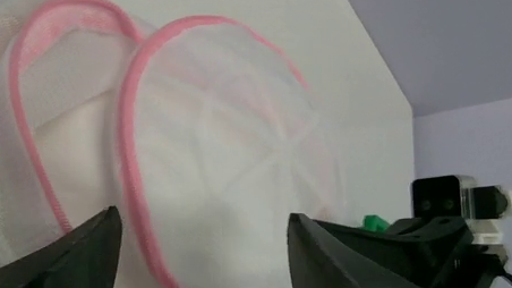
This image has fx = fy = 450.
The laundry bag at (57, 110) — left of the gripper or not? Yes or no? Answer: Yes.
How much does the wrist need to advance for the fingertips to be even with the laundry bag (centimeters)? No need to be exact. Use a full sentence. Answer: The fingertips would draw even with the laundry bag after a forward move of 4 centimeters.
